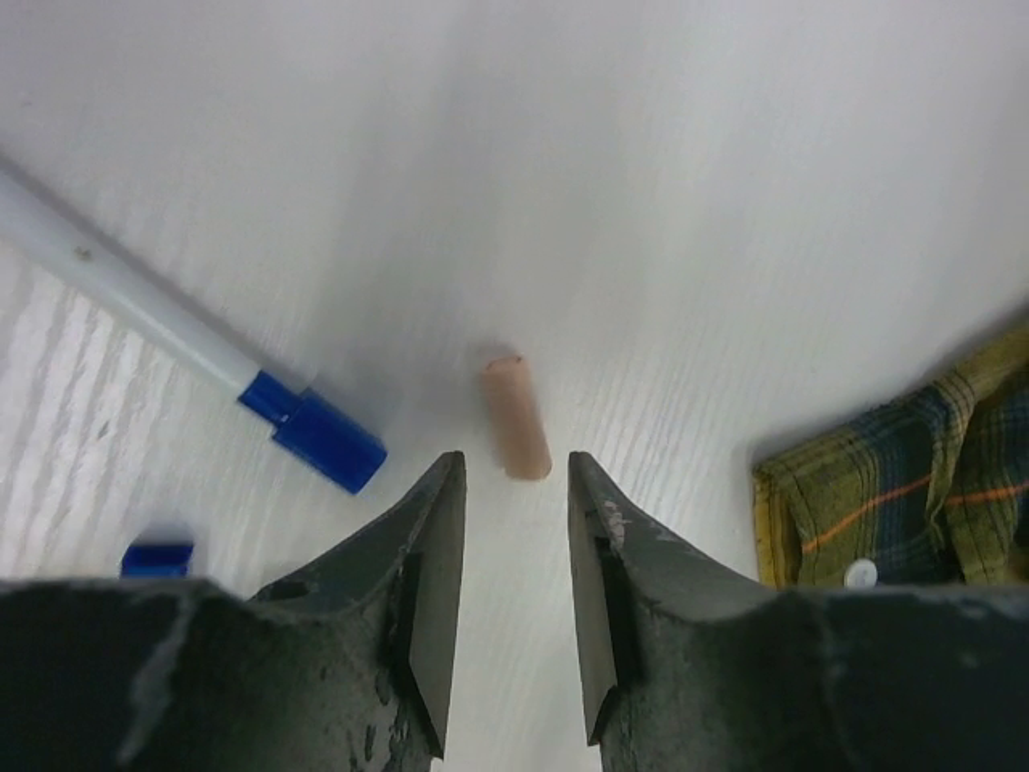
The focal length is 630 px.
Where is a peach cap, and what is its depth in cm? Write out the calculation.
Position in the image: (515, 415)
Opposite edges: (499, 357), (529, 479)
Size in the image = √((529 − 499)² + (479 − 357)²) = 126 px
True size ≈ 3.3 cm
Distance from the camera = focal length × true size / size in the image = 630 × 3.3 / 126 = 16.5 cm
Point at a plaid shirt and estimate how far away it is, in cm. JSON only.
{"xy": [901, 483], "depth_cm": 19.5}
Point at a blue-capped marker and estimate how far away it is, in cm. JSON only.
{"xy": [314, 438], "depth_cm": 13.9}
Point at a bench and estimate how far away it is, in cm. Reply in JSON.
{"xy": [676, 193], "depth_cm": 16.6}
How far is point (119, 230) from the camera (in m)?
0.125
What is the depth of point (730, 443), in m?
0.189
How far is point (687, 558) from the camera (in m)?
0.085
